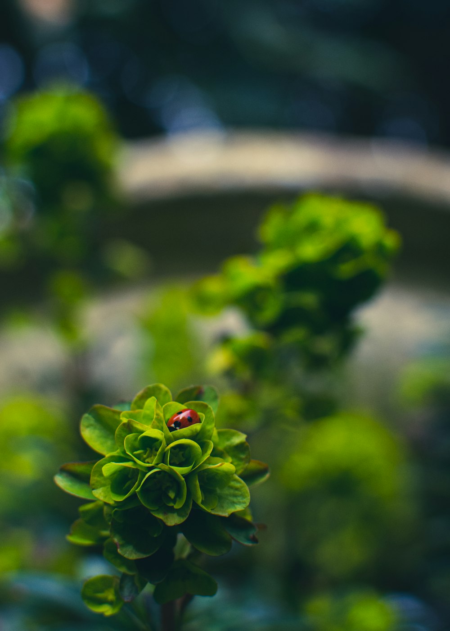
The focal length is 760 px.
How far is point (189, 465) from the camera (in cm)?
14.6
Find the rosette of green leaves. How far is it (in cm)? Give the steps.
Pixel: (159, 495)
Edge pixels: (114, 613), (191, 387)
Apparent size = √((191 − 114)² + (613 − 387)²) = 239 px
Physical size ≈ 4.7 cm
Distance from the camera = focal length × physical size ÷ apparent size = 760 × 4.7 ÷ 239 = 14.9 cm
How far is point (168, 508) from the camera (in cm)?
14.5
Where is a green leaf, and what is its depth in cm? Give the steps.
Pixel: (184, 582)
Edge pixels: (154, 588), (212, 577)
Apparent size = √((212 − 154)² + (588 − 577)²) = 59 px
Physical size ≈ 1.2 cm
Distance from the camera = focal length × physical size ÷ apparent size = 760 × 1.2 ÷ 59 = 15.5 cm
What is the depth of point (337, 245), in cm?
21.7
